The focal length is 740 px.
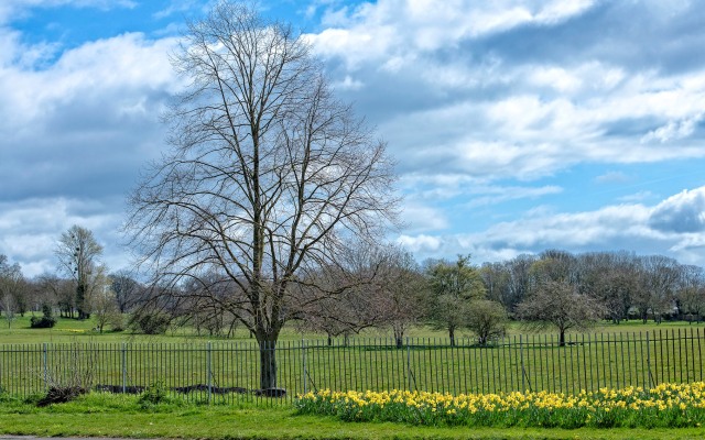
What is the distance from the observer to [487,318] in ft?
181

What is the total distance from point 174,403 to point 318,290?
5.84 m

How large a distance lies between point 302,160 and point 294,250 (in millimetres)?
2913

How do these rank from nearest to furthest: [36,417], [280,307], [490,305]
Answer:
[36,417]
[280,307]
[490,305]

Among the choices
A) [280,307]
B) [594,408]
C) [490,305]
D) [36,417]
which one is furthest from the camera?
[490,305]

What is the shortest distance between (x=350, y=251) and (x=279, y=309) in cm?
288

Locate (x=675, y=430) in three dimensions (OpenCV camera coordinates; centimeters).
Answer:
(586, 382, 1345)

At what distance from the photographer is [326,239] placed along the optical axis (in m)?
23.2

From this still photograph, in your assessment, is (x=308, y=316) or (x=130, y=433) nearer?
(x=130, y=433)

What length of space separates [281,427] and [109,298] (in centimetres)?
6561

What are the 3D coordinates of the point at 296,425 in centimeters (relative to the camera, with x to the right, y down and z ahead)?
(-117, 433, 1564)

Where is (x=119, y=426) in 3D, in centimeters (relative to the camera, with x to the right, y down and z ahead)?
(-520, 461, 1658)

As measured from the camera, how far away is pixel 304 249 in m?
23.1

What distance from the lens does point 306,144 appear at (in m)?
23.7

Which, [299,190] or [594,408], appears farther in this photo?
[299,190]

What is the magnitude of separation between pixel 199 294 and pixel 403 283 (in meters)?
22.2

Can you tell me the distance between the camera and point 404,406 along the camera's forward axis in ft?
51.5

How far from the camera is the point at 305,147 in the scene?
23688 mm

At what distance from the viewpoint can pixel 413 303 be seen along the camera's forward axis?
40.8m

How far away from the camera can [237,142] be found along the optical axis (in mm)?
23969

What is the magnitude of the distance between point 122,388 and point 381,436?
36.4ft

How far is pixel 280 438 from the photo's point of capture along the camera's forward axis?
14.3m

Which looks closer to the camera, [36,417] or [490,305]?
[36,417]
